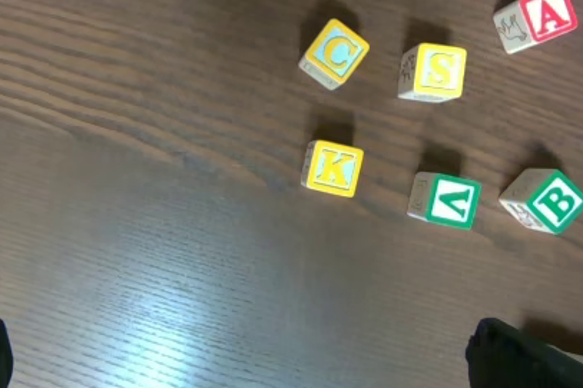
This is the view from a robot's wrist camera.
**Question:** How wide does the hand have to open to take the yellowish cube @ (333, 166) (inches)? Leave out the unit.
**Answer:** 1.3

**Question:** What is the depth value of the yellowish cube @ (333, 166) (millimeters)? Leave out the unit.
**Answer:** 286

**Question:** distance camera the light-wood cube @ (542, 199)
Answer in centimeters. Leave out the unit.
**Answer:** 28.7

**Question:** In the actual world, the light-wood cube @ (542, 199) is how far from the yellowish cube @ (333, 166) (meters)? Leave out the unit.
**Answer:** 0.132

